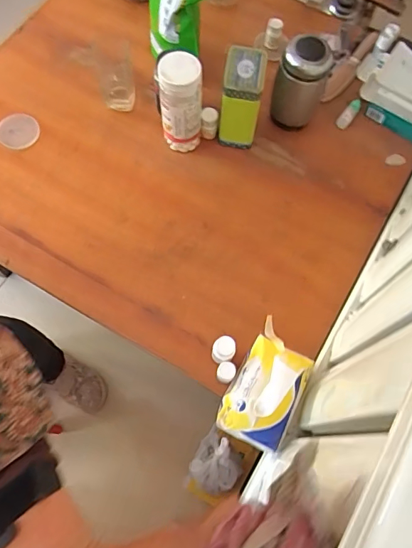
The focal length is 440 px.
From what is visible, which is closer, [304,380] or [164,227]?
[304,380]

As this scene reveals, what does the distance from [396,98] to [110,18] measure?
600mm

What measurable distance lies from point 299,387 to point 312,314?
12.6 centimetres

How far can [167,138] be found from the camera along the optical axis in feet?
2.60

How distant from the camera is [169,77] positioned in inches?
25.62

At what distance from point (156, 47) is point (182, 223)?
344 millimetres

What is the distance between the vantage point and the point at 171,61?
2.196 ft

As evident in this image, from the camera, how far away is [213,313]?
704 mm

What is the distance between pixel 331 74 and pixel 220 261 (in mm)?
462

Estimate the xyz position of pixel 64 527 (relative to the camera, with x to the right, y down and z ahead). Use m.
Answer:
(-0.085, 0.151, 0.260)

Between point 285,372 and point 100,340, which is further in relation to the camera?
point 100,340

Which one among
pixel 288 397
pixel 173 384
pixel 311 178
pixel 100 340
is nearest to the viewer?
pixel 288 397

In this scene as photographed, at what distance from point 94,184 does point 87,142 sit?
80mm

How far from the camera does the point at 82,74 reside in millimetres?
862

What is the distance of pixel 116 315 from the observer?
695mm

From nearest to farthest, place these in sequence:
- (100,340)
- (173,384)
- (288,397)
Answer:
(288,397)
(100,340)
(173,384)

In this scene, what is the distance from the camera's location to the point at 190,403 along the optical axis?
1.38 metres

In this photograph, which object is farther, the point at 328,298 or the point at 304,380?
the point at 328,298

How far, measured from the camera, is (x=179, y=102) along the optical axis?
0.69 m

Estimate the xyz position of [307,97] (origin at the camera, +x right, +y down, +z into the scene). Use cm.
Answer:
(17.1, -29.6, 74.4)

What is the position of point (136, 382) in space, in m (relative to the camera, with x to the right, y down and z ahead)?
(-0.232, 0.365, 1.474)

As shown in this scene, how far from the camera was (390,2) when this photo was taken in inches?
45.16

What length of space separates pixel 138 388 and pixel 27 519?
1.25 meters
